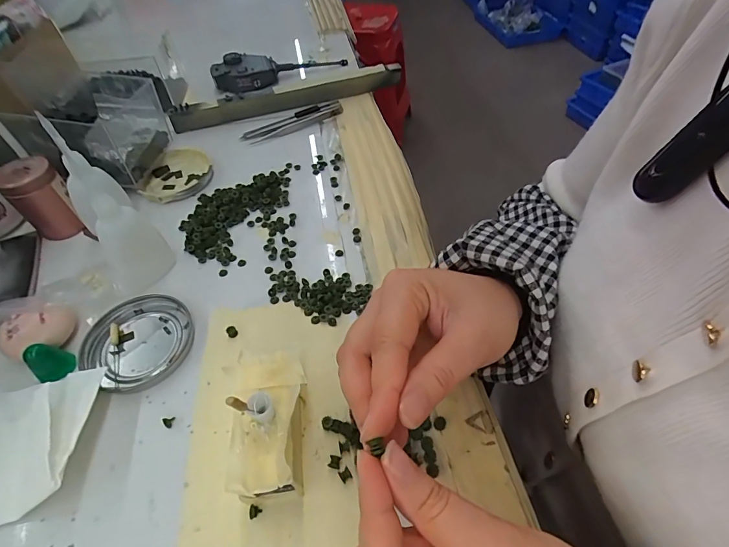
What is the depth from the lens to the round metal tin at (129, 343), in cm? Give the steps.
Edge pixels: (81, 343), (192, 343)
Physical span across the view ~ 8.5 cm
Span in pixels = 192 - 81 = 111 px
Focal length ~ 390 px
Distance = focal length * physical span / span in pixels = 390 * 8.5 / 111 = 29.9 cm
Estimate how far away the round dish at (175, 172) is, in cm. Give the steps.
Edge pixels: (145, 178), (212, 178)
Physical span across the view ~ 7.3 cm
Span in pixels = 212 - 145 = 67 px
Distance = focal length * physical span / span in pixels = 390 * 7.3 / 67 = 42.5 cm
